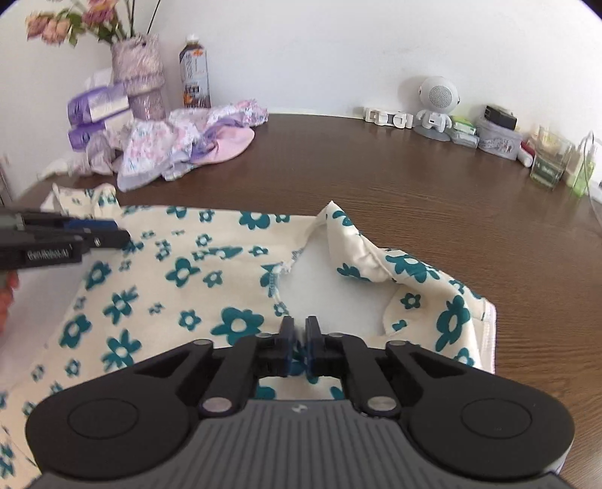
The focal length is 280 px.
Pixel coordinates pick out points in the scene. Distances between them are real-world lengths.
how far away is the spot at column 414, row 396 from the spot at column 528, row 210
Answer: 0.402 m
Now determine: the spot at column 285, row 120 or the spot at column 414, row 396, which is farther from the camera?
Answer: The spot at column 285, row 120
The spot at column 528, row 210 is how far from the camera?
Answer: 0.307 m
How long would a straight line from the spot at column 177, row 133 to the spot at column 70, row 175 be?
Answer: 0.267 m
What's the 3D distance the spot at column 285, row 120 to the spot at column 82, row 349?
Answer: 0.530 m
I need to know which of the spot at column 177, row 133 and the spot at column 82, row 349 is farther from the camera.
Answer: The spot at column 177, row 133
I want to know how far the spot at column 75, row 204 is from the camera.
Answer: 0.273 m
